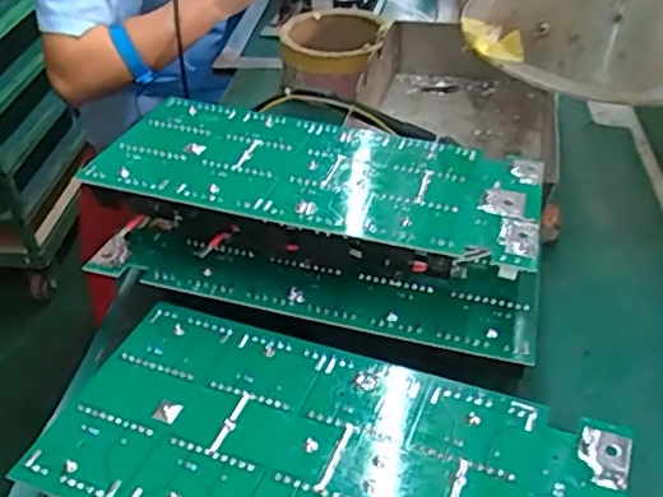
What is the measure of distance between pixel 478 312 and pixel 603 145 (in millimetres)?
345

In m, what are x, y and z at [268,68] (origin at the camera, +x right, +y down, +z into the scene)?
(-0.077, -0.220, 0.862)

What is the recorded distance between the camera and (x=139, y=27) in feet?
2.909

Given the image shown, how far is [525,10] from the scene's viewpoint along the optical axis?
1.687ft

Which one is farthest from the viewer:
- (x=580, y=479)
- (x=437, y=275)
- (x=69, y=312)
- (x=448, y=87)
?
(x=69, y=312)

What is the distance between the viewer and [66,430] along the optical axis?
1.250ft

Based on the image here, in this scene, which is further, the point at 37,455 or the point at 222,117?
the point at 222,117

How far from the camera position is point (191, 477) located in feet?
1.161

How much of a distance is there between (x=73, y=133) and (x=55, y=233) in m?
0.298

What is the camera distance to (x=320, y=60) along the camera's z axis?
0.739m

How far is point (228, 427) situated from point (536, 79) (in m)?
0.315

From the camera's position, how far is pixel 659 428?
0.426 metres

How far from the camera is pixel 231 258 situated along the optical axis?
480 mm

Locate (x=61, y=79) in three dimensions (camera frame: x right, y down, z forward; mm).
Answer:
(-339, -212, 889)

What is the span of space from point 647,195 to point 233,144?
0.374 metres

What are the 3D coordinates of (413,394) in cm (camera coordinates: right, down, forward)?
(4.5, 8.0, 39.0)

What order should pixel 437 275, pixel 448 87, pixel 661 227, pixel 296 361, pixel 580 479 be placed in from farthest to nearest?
pixel 448 87
pixel 661 227
pixel 437 275
pixel 296 361
pixel 580 479

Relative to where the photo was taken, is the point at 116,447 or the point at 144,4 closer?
the point at 116,447

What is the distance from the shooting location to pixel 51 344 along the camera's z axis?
1705mm

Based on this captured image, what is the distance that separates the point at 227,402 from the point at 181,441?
0.035 m

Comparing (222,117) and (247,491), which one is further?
(222,117)

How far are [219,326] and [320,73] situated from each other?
382 millimetres

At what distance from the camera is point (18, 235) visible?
5.269ft
